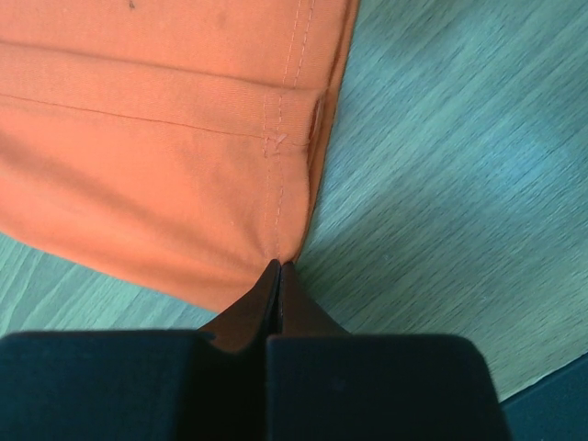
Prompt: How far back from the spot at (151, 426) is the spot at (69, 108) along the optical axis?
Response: 13.0cm.

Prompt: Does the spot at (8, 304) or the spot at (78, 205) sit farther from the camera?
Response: The spot at (8, 304).

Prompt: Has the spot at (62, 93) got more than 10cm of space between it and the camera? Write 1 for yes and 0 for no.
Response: 1

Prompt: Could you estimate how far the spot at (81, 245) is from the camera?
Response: 17.6cm.

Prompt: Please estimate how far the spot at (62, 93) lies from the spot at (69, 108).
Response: 0.7cm.

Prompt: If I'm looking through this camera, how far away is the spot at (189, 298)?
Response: 16.7cm.

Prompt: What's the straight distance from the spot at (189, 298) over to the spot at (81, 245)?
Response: 6.2cm.

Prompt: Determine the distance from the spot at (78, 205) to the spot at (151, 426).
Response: 16.8cm.

